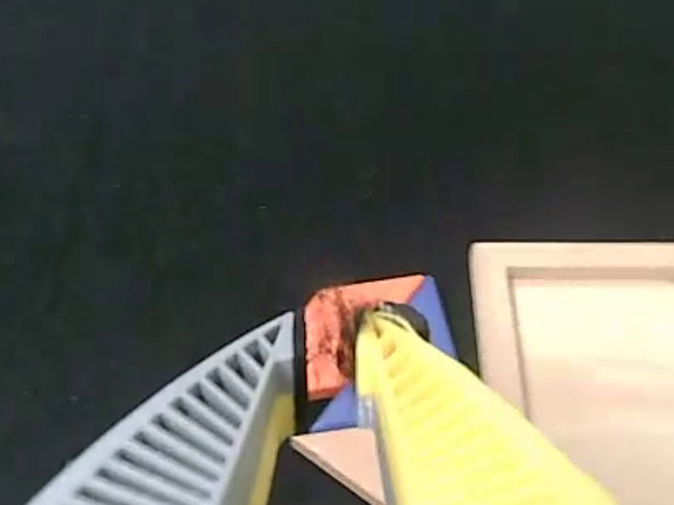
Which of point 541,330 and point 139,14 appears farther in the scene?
point 139,14

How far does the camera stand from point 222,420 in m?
0.103

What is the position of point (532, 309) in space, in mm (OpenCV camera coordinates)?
(63, 18, 244)

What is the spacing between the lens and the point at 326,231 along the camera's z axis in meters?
0.263

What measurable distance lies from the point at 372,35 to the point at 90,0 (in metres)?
0.129

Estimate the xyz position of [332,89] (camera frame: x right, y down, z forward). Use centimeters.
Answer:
(-0.2, -6.6, 30.0)

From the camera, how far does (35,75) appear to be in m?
0.308

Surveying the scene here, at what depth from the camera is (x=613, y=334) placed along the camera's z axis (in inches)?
9.41

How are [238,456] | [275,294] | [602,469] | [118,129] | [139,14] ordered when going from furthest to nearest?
[139,14], [118,129], [275,294], [602,469], [238,456]

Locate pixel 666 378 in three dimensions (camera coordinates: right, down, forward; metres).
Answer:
(0.100, 0.038, 0.231)

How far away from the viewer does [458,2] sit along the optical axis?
0.327m

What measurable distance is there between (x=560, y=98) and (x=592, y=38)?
39mm

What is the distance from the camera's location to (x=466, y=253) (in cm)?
25.7

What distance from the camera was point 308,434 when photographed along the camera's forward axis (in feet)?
0.708

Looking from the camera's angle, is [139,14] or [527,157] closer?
[527,157]

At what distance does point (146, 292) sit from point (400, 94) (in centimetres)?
12.6

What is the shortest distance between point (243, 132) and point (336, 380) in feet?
0.369

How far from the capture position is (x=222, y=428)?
0.330 feet

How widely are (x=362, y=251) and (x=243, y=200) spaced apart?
0.048 metres

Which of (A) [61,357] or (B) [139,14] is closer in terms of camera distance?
(A) [61,357]

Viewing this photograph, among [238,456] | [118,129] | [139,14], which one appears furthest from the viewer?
[139,14]

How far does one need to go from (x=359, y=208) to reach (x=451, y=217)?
3.3 centimetres

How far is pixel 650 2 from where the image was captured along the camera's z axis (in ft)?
1.063
